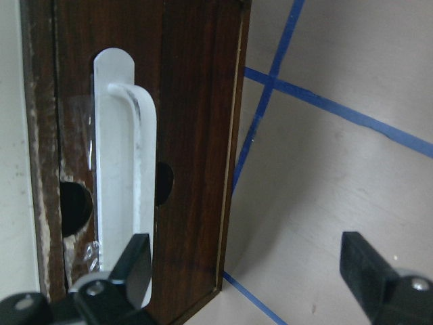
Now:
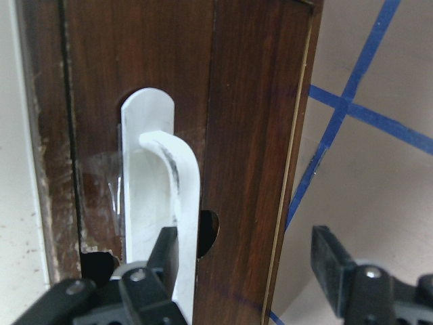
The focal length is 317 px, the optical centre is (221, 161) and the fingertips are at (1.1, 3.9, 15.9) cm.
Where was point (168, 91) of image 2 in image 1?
[130, 53]
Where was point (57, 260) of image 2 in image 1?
[42, 181]
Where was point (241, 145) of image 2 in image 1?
[190, 109]
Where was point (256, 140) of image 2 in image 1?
[202, 108]
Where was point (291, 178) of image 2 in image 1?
[234, 145]
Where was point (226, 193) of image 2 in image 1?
[179, 150]
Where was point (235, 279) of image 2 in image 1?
[189, 233]
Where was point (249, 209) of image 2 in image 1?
[199, 169]
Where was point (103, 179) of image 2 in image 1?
[78, 118]
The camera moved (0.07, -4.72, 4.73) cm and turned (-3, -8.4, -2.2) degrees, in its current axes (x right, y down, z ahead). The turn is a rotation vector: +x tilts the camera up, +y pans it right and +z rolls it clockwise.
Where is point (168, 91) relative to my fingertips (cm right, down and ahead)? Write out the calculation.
In image 1: (130, 53)
Lens distortion: small
With the camera's turn undone = (130, 53) rotated by (3, 8.4, 2.2) degrees = (182, 35)
Disparity in y = 35 − 91 = -56 px
Pixels from centre = 35 − 161 = -126 px
Depth = (focal length × move down − pixels from centre × move ahead) ÷ disparity = (317 × (-4.72) − (-126) × 4.73) ÷ (-56) = (-1496.24 − (-595.98)) ÷ (-56) = -900.26 ÷ (-56) = 16.1 cm
Right of the camera = (x − centre x) × depth ÷ focal length = (168 − 221) × 16.1 ÷ 317 = -2.7 cm
Down from the camera = (y − centre y) × depth ÷ focal length = (91 − 161) × 16.1 ÷ 317 = -3.6 cm
From the fingertips = (right, down, depth) − fingertips = (-2.7, -3.6, 16.1) − (1.1, 3.9, 15.9) = (-3.8, -7.5, 0.2) cm
Would closing now pinch that exact spot? no
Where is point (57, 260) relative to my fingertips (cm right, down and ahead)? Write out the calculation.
In image 1: (42, 181)
Lens distortion: small
With the camera's turn undone = (42, 181) rotated by (3, 8.4, 2.2) degrees = (99, 158)
Disparity in y = 158 − 260 = -102 px
Pixels from centre = 158 − 161 = -3 px
Depth = (focal length × move down − pixels from centre × move ahead) ÷ disparity = (317 × (-4.72) − (-3) × 4.73) ÷ (-102) = (-1496.24 − (-14.19)) ÷ (-102) = -1482.05 ÷ (-102) = 14.5 cm
Right of the camera = (x − centre x) × depth ÷ focal length = (57 − 221) × 14.5 ÷ 317 = -7.5 cm
Down from the camera = (y − centre y) × depth ÷ focal length = (260 − 161) × 14.5 ÷ 317 = 4.5 cm
From the fingertips = (right, down, depth) − fingertips = (-7.5, 4.5, 14.5) − (1.1, 3.9, 15.9) = (-8.6, 0.6, -1.4) cm
Would closing now pinch that exact spot? no
